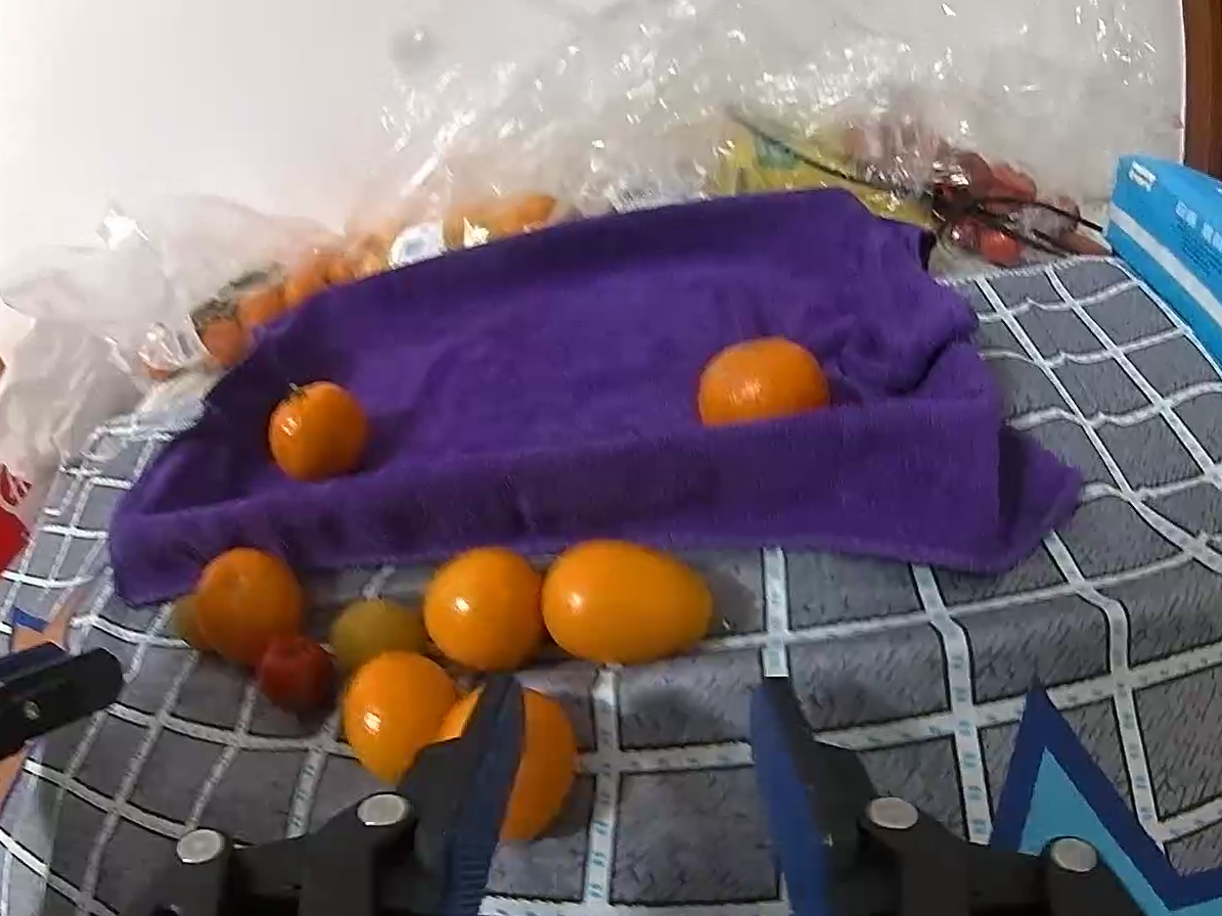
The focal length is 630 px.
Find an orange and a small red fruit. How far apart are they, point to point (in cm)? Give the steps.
Orange: pixel (758, 378), depth ≈ 18.6 cm
Small red fruit: pixel (298, 669), depth ≈ 16.4 cm
Offset in the image plane ≈ 16.2 cm
Depth offset = 18.6 - 16.4 = 2.2 cm
Straight-line distance = √(offset in the image plane² + depth offset²) = √(16.2² + 2.2²) = 16.3 cm
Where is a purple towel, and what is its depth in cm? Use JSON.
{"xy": [525, 378], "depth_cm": 26.9}
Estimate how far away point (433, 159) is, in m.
0.37
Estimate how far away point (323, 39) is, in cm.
33.7
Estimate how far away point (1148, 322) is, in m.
0.20
